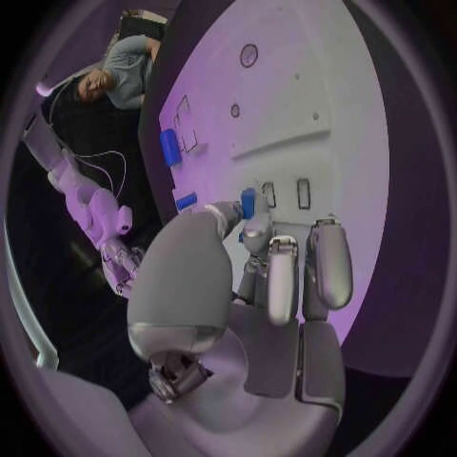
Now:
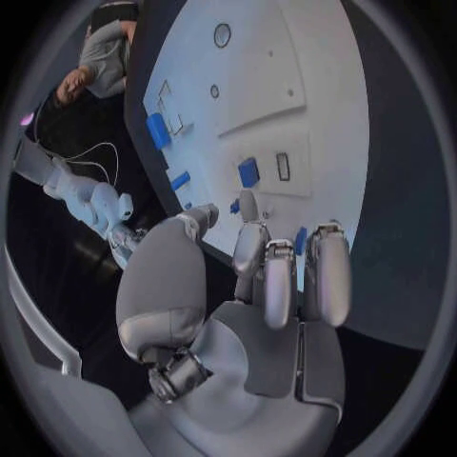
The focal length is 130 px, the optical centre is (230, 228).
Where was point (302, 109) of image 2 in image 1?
[326, 135]
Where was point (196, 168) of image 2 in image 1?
[205, 190]
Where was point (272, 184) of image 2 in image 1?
[290, 212]
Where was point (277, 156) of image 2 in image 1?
[298, 182]
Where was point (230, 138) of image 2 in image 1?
[247, 161]
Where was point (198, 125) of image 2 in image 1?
[213, 145]
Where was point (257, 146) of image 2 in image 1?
[276, 170]
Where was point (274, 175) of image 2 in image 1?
[293, 203]
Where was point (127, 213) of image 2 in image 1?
[125, 227]
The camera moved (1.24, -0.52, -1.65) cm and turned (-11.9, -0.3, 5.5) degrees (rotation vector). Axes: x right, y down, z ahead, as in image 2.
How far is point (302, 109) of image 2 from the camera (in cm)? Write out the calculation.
Match in image 1: (326, 135)
Lens distortion: too large to triangulate
Depth by eye: about 8.0 cm
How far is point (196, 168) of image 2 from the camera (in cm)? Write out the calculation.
Match in image 1: (205, 190)
Lens distortion: too large to triangulate
Depth by eye: about 22.4 cm
